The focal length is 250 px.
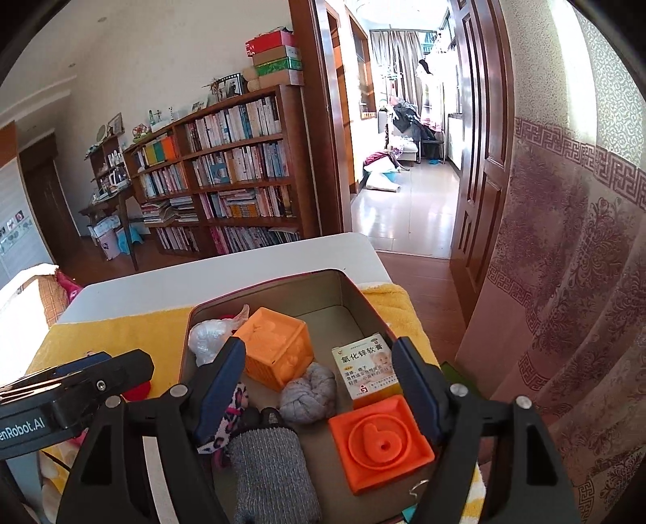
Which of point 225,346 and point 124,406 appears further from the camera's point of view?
point 225,346

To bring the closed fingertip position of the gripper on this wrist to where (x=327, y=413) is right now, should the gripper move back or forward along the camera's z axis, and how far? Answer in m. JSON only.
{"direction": "forward", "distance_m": 0.042}

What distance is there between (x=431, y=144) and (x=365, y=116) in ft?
5.087

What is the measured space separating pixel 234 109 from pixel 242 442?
1.485 meters

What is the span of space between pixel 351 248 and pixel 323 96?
1117 millimetres

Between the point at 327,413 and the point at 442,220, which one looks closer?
the point at 327,413

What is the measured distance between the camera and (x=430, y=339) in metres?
1.020

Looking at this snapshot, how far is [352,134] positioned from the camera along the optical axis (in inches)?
88.18

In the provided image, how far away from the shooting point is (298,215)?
1.327 metres

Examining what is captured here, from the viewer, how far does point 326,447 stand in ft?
0.543

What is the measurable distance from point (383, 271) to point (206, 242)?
5.740 ft

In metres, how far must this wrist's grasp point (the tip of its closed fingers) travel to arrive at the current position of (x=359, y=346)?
0.075

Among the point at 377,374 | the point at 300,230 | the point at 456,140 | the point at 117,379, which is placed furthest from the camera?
the point at 456,140

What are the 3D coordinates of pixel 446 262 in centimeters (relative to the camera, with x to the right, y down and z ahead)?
(84.4, -8.3, 147.3)

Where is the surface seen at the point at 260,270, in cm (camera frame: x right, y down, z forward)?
(-9.6, -0.8, 40.6)

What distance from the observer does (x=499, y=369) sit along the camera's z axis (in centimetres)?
56.9

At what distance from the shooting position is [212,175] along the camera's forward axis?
1423 mm

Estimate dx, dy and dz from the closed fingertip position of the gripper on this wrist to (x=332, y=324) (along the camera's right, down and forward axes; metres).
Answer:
(0.016, 0.020, 0.150)

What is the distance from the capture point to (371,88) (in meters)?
3.210

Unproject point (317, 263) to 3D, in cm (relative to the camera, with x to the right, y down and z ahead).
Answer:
(-0.1, -2.0, 40.0)

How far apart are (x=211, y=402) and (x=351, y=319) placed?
0.221 metres

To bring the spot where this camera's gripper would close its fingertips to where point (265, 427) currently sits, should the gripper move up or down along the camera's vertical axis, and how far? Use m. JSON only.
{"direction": "down", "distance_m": 0.069}

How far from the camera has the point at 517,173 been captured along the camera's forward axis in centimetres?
39.9

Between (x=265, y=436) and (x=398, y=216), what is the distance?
2221 millimetres

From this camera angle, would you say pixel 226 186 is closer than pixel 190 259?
Yes

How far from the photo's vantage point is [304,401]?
170mm

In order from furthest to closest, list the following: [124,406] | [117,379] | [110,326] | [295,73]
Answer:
1. [295,73]
2. [110,326]
3. [117,379]
4. [124,406]
